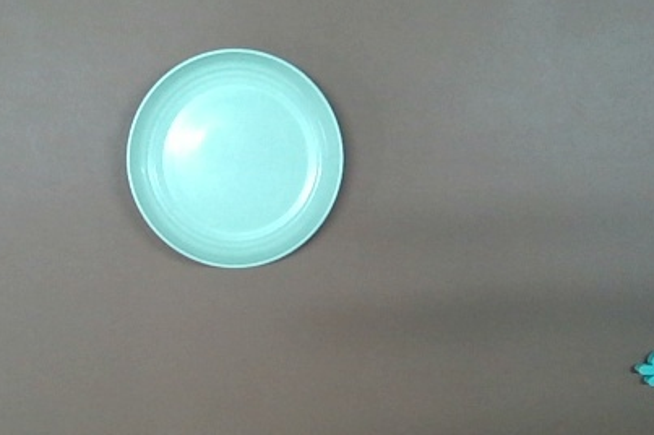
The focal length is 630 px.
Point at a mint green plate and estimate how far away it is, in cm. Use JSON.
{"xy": [236, 138], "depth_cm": 59.9}
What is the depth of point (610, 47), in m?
0.584
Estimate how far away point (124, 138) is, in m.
0.604
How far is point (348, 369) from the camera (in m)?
0.636
